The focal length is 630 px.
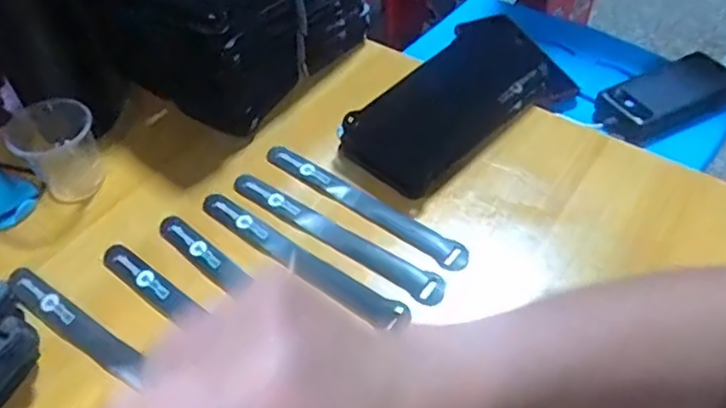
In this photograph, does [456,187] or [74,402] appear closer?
[74,402]

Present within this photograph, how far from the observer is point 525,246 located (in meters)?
0.487

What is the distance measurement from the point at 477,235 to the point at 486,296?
0.168 ft

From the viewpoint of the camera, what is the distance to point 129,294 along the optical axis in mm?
471

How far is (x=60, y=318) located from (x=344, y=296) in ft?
0.679

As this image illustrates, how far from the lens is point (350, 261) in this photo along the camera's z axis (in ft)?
1.573

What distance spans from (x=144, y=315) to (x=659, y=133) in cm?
62.3

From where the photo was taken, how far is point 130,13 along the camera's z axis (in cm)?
56.6

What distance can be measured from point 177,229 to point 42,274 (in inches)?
4.24

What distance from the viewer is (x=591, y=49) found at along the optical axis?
33.99 inches

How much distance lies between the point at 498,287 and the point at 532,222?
0.246ft

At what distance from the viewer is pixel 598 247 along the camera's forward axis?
504 mm

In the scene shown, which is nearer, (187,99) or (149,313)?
(149,313)

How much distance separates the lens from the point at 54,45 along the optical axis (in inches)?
21.63

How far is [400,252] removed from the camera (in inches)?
18.96

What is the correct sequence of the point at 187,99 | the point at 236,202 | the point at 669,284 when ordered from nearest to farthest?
the point at 669,284 → the point at 236,202 → the point at 187,99

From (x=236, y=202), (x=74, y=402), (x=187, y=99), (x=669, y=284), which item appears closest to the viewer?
(x=669, y=284)

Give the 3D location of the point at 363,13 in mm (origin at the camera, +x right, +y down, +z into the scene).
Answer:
(0, -212, 695)

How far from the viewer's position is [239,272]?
18.62 inches

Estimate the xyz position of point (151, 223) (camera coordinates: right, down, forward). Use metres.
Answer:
(-0.177, 0.016, 0.524)

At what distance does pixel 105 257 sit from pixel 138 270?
0.034m

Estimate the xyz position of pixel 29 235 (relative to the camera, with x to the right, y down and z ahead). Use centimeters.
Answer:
(-27.9, 2.7, 52.4)

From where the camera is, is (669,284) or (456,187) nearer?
(669,284)
